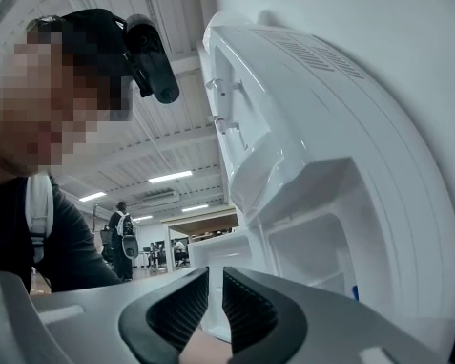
Query: Along the viewing direction, how far away is the spot at (227, 239)?
[A] 40.2 centimeters
[B] 67.8 centimeters
[C] 114.3 centimeters
Result: A
Query: Along the viewing direction, how far away is the spot at (218, 63)?
[A] 3.3 centimeters
[B] 6.8 centimeters
[C] 13.9 centimeters
[D] 28.6 centimeters
Result: D
Query: Along the viewing direction, how far away is the spot at (266, 69)?
[A] 15.1 centimeters
[B] 8.6 centimeters
Result: A
Query: Along the viewing direction, how far away is the spot at (254, 299)?
[A] 6.5 centimeters
[B] 3.1 centimeters
Result: A
Query: Along the viewing direction, how far away is the spot at (228, 263)?
[A] 21.0 centimeters
[B] 42.2 centimeters
Result: B
Query: Along the viewing direction, how far away is the spot at (256, 297)?
[A] 6.5 centimeters
[B] 3.4 centimeters
Result: A
Query: What's the distance from my viewpoint to the spot at (294, 288)?
[A] 13.3 centimeters
[B] 27.5 centimeters
[C] 6.4 centimeters
[D] 56.9 centimeters
Result: C
